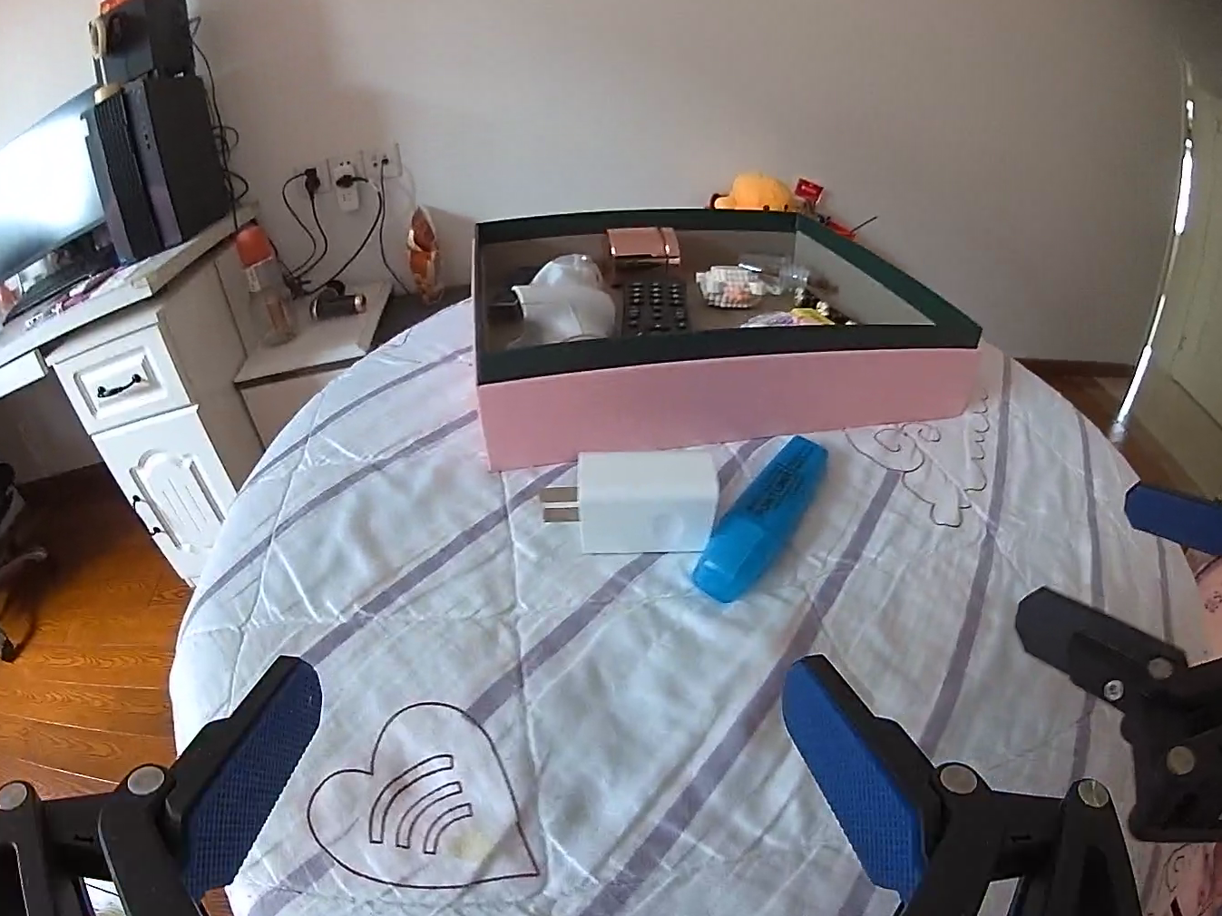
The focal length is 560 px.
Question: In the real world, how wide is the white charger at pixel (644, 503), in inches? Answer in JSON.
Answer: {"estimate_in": 1.5}

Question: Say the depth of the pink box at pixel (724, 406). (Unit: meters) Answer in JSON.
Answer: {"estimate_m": 0.247}

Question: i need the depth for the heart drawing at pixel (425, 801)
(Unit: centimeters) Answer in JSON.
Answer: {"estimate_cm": 14.2}

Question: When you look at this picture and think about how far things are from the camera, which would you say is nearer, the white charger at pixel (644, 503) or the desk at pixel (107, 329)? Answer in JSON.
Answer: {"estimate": "white charger"}

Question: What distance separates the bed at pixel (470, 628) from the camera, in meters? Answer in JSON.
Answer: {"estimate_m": 0.188}

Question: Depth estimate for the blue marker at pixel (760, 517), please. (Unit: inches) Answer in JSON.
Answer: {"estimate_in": 7.9}

